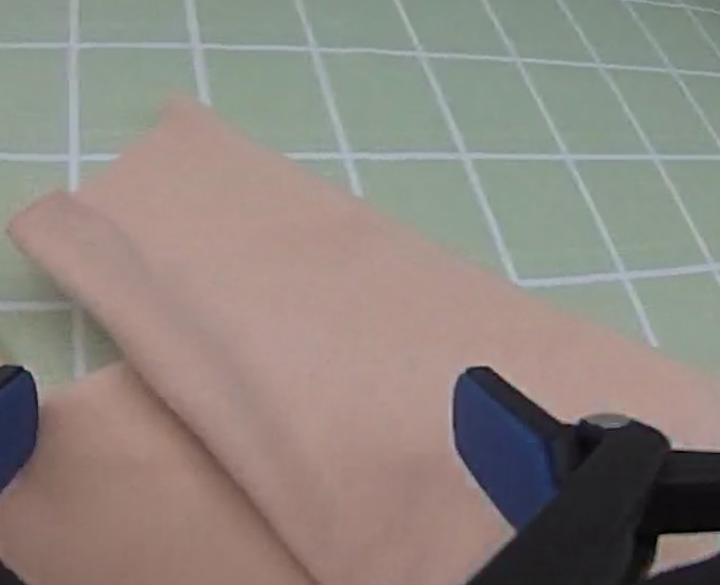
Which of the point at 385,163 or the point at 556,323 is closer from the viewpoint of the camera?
the point at 556,323

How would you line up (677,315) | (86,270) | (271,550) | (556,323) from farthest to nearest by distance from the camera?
(677,315), (556,323), (86,270), (271,550)

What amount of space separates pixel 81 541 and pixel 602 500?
98 mm

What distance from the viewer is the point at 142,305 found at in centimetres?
16.5

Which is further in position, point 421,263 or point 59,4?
point 59,4

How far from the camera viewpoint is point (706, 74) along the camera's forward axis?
31.6 centimetres

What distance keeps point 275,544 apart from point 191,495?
0.71 inches

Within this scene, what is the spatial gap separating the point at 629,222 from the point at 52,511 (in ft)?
0.618

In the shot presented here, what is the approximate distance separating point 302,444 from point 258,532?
21 mm

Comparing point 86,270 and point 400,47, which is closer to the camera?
point 86,270

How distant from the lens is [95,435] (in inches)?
5.92

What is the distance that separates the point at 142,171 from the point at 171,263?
4.0 cm

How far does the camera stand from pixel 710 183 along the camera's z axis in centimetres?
27.4

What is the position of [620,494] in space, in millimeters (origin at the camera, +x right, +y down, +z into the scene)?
(27, 21, 81)

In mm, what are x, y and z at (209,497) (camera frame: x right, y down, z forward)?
(-27, 39, 151)

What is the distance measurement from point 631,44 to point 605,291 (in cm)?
13.2

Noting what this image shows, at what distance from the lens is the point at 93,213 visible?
0.193 metres

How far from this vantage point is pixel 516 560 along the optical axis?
0.069 meters

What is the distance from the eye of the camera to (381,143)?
24.1 centimetres

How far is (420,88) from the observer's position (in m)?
0.260

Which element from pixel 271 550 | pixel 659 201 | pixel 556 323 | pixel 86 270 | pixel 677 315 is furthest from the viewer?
pixel 659 201

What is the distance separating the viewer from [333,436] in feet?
0.557

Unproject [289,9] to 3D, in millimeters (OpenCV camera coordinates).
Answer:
(-23, -95, 268)
